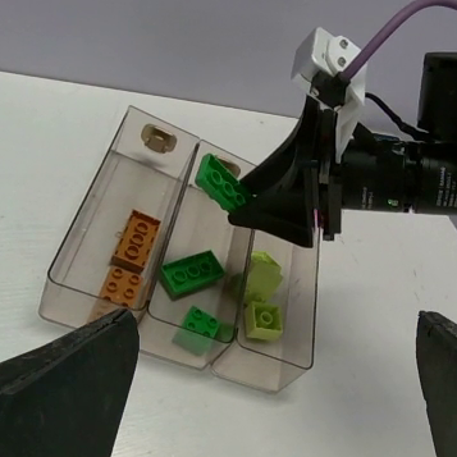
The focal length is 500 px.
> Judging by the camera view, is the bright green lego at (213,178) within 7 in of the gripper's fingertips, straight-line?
no
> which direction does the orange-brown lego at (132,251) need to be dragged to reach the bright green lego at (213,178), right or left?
right
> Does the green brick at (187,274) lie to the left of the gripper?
yes
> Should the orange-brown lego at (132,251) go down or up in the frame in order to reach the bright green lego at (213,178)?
up
